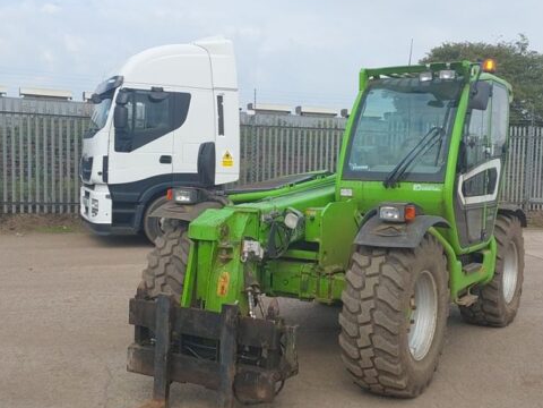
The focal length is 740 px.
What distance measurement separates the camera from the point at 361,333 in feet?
16.2

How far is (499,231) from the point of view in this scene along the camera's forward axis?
24.8 ft

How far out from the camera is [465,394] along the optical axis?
542cm

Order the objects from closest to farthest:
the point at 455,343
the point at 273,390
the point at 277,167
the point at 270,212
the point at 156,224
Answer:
1. the point at 273,390
2. the point at 270,212
3. the point at 455,343
4. the point at 156,224
5. the point at 277,167

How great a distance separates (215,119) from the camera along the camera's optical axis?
12.5 meters

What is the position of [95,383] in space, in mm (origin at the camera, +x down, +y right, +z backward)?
(1322, -1295, -5494)

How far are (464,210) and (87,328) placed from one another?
3.67 meters

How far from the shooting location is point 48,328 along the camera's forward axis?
7.09 metres

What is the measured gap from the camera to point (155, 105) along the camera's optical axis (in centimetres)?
1204

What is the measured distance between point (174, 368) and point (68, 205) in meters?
11.0

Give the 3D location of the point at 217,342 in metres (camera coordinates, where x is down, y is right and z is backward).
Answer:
(0.89, -0.35, -4.77)

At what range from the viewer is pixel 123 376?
564cm

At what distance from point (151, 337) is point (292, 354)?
3.31 ft

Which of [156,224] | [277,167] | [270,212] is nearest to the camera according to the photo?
[270,212]

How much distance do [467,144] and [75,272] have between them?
6018 millimetres

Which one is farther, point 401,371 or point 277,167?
point 277,167

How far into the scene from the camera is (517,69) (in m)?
30.0

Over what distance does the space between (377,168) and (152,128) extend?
656 centimetres

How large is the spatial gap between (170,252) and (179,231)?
24cm

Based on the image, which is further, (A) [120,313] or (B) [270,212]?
(A) [120,313]

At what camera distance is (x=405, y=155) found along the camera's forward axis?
242 inches

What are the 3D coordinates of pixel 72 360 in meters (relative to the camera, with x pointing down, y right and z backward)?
(1.27, -1.61, -6.06)

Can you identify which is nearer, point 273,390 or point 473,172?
point 273,390
